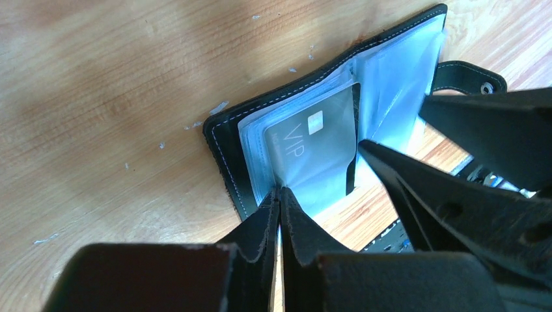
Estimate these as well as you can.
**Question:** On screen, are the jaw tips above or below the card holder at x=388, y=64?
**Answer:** below

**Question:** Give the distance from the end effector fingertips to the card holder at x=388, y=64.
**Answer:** 9.1 cm

